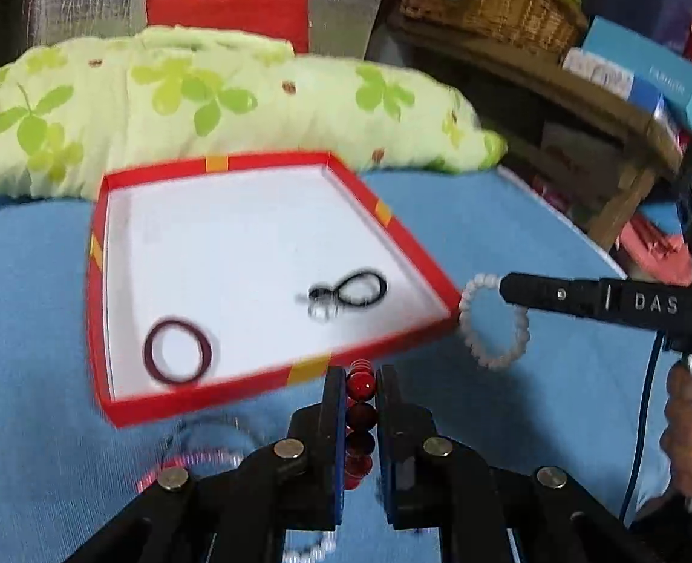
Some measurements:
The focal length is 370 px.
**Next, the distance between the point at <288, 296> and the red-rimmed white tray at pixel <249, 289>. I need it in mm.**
31 mm

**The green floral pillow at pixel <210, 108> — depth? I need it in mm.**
357 mm

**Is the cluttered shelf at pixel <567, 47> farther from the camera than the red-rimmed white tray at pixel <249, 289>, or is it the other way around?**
the cluttered shelf

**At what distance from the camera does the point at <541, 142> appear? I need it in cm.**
86.7 cm

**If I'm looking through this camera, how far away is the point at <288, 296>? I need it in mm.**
281 mm

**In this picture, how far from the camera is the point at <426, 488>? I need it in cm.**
6.6 cm

